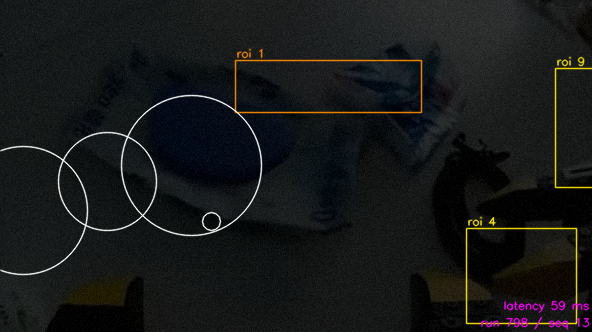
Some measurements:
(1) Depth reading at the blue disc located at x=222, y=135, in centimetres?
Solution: 22.2 cm.
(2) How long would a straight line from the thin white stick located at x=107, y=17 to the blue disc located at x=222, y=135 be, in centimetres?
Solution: 23.0 cm.
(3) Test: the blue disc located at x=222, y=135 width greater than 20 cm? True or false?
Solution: False.
